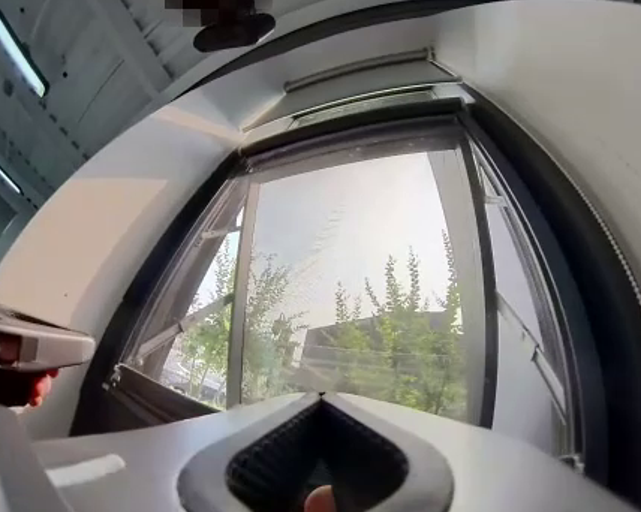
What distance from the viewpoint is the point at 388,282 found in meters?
0.546

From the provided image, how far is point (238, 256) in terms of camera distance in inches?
26.77

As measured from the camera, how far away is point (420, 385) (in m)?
0.445

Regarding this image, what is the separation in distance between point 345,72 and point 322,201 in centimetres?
80.1

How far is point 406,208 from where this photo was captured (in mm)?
579

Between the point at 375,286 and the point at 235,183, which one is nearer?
the point at 375,286

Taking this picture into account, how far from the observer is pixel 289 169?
732 millimetres

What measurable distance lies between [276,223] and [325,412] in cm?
64.9

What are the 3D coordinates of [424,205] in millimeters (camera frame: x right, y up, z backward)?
(270, 135, -564)

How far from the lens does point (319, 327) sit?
57.6 cm

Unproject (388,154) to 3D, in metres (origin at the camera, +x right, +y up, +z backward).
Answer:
(0.195, 0.295, -0.626)

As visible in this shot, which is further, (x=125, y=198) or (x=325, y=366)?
(x=325, y=366)

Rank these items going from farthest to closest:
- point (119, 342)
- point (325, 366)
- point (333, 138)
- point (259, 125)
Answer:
point (259, 125)
point (333, 138)
point (325, 366)
point (119, 342)

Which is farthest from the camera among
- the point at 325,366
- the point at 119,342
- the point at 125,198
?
the point at 325,366

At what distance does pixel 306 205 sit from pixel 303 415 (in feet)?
2.091

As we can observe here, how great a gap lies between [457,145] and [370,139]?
0.237 metres

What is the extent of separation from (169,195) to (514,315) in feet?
2.544

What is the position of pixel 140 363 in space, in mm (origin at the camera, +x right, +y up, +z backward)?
(-383, -216, -372)

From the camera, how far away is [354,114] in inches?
23.41

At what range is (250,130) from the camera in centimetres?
78.0

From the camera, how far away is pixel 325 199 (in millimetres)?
665

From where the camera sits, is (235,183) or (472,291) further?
(235,183)

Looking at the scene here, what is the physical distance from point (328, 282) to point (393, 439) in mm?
540
